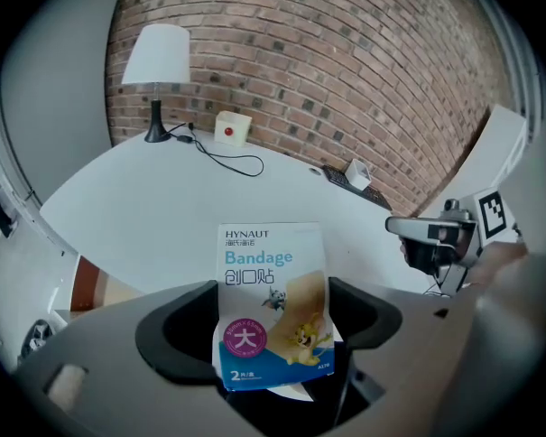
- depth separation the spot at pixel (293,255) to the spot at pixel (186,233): 0.092 m.
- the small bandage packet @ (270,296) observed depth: 0.096 m.
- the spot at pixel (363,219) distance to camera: 0.431 m.
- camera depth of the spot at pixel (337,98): 0.406 m.
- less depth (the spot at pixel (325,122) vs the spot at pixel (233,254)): The spot at pixel (233,254).
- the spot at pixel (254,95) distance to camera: 0.415 m.
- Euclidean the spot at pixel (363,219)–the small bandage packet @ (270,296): 0.465 m.
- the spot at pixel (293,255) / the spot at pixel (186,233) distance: 0.181 m.
